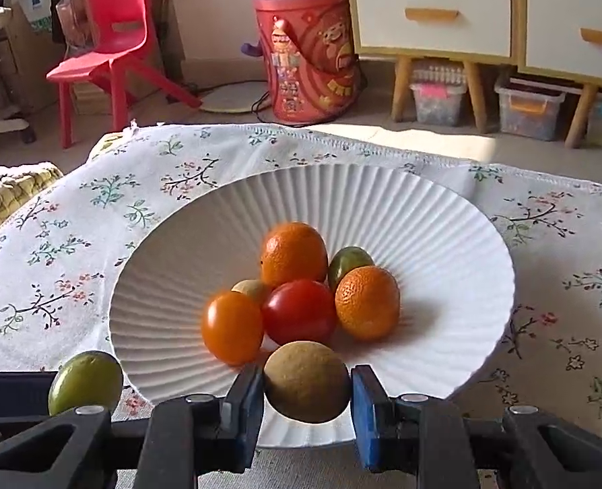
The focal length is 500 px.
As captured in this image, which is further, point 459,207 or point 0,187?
point 0,187

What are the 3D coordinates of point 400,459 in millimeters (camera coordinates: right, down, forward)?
(20, 43, 93)

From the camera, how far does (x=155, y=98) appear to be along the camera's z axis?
1627mm

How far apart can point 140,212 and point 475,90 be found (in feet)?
3.10

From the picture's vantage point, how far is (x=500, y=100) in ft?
3.56

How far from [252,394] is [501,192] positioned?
29.8 centimetres

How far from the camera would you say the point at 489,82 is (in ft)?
3.60

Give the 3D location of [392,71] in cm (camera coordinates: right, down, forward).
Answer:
(24.0, -45.9, 126.1)

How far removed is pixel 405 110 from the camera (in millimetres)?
1234

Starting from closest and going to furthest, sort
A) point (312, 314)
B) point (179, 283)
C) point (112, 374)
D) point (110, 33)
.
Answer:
point (112, 374), point (312, 314), point (179, 283), point (110, 33)

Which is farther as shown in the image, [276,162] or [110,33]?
[110,33]

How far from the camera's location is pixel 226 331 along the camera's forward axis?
229 millimetres

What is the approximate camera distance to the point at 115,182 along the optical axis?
423mm

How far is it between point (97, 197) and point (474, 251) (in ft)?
1.03

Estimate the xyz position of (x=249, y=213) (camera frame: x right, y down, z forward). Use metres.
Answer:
(-0.033, -0.020, 0.321)

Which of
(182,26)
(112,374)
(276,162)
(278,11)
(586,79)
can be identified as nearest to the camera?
(112,374)

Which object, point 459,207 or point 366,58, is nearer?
point 459,207

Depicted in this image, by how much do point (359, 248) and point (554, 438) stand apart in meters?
0.20

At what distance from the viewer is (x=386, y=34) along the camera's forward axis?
1.08 metres

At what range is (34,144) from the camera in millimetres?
1549

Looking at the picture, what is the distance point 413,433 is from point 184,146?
399 millimetres

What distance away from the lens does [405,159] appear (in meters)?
0.40

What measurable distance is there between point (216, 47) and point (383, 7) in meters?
0.76
